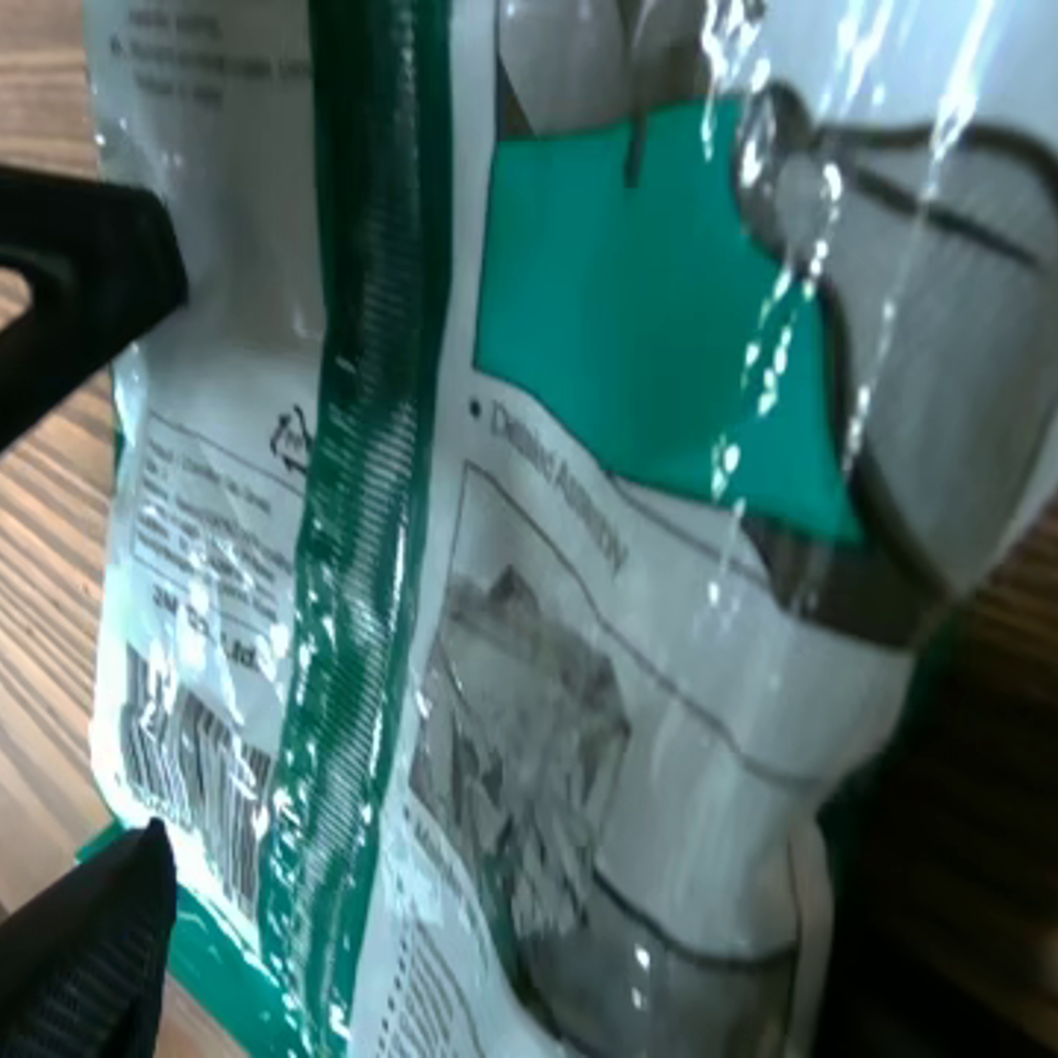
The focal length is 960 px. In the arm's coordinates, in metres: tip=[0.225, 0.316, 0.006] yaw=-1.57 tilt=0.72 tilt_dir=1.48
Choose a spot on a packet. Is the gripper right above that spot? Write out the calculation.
Packet: at (697, 283)
Going straight down, the gripper lands at: (459, 866)
Offset right in the image ≈ 0.019 m
Offset up in the image ≈ 0.059 m
Image right, in the arm's axes = (cos(yaw), sin(yaw)) = (cos(-1.57), sin(-1.57)) = (0.001, -1.000)
Image up, in the arm's axes = (-sin(yaw), cos(yaw)) = (1.000, 0.001)
Move = offset right · image right + offset up · image up = 0.019 · (0.001, -1.000) + 0.059 · (1.000, 0.001) = (0.059, -0.019) m
New position = tip + move = (0.225, 0.316) + (0.059, -0.019) = (0.284, 0.297) m
Length of the move = √(0.059² + (-0.019)²) = 0.062 m
Lined up (within 0.02 m)? 0.062 ≥ 0.02, so no
